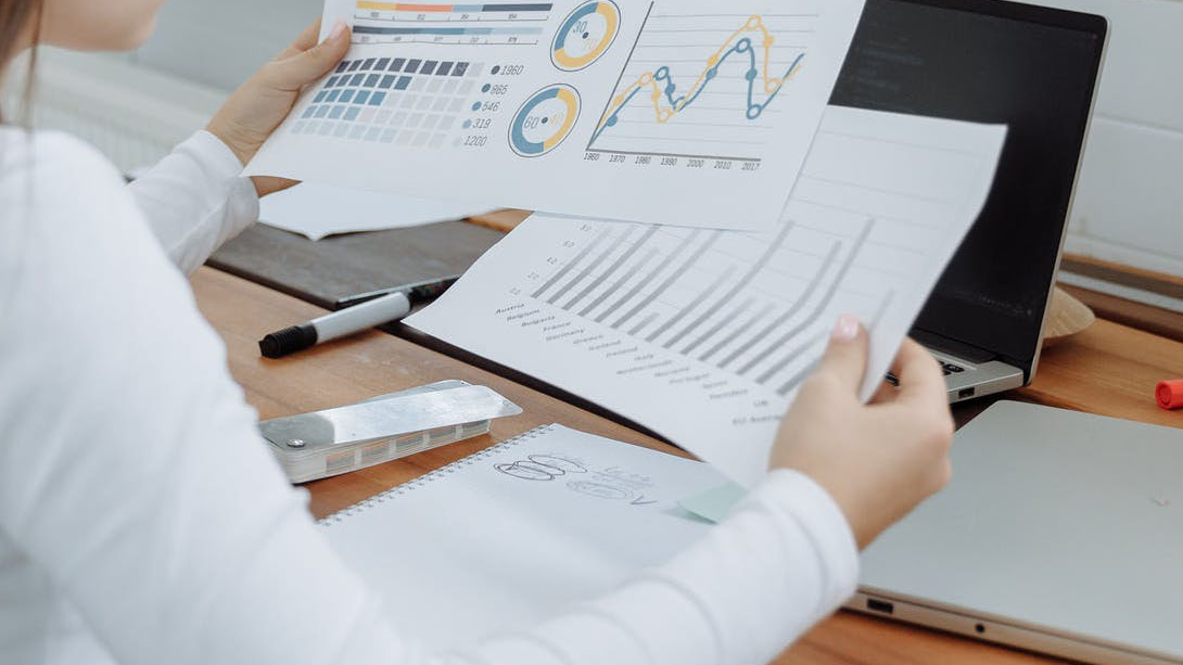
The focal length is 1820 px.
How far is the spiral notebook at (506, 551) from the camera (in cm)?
88.6
